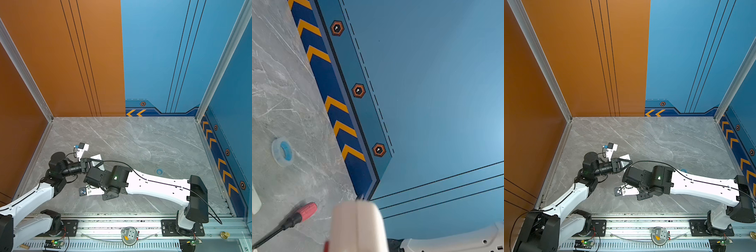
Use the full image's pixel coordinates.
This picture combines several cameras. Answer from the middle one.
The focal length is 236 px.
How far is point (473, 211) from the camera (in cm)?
77.1
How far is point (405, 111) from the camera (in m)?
0.762
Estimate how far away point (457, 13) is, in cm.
68.0
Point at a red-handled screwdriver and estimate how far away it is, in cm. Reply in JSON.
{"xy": [286, 223], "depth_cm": 38.1}
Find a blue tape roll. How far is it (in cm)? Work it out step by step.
Location: (282, 151)
Edge pixels: (279, 138), (285, 165)
Size in pixels = sqrt((285 - 279)^2 + (165 - 138)^2) = 28 px
True size ≈ 5.1 cm
Depth = focal length * true size / size in pixels = 236 * 5.1 / 28 = 43.0 cm
